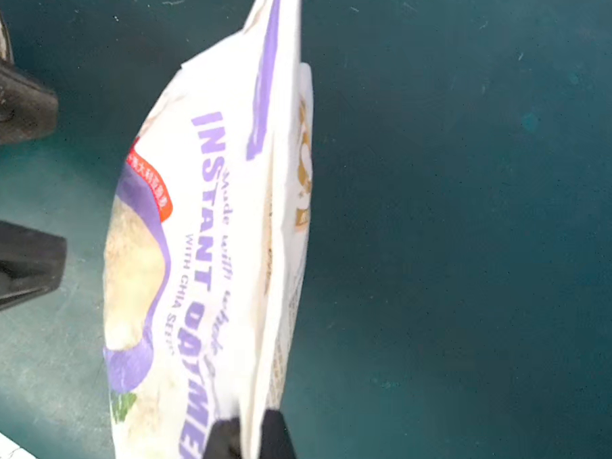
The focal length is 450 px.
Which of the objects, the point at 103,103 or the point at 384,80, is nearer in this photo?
the point at 103,103

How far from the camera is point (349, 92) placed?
31.0cm

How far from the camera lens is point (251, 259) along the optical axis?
99mm

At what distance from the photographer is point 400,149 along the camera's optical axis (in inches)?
12.51

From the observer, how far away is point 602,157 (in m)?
0.359

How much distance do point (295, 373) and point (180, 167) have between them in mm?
188

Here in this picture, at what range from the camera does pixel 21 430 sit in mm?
242

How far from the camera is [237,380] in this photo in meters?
0.095

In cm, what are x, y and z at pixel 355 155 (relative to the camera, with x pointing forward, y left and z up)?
(30.9, -3.0, 4.7)

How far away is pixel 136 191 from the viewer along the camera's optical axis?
146 mm

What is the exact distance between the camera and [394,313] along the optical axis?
0.309m

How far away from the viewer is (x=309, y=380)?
29.2cm

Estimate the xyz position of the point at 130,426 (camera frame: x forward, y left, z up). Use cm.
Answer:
(14.2, 5.7, -5.9)

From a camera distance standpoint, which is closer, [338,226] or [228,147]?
[228,147]

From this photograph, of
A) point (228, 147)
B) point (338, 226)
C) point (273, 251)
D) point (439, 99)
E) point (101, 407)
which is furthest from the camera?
point (439, 99)

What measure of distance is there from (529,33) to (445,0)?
0.213 ft

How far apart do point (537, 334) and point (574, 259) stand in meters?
0.055

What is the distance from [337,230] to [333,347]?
2.71 inches

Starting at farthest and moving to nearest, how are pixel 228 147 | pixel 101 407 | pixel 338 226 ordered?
1. pixel 338 226
2. pixel 101 407
3. pixel 228 147

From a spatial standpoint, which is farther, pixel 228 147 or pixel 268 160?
pixel 228 147

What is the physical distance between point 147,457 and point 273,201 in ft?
0.304

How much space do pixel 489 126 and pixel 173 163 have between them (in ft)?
0.867

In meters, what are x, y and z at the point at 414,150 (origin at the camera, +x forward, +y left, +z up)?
(0.320, -0.069, 0.051)
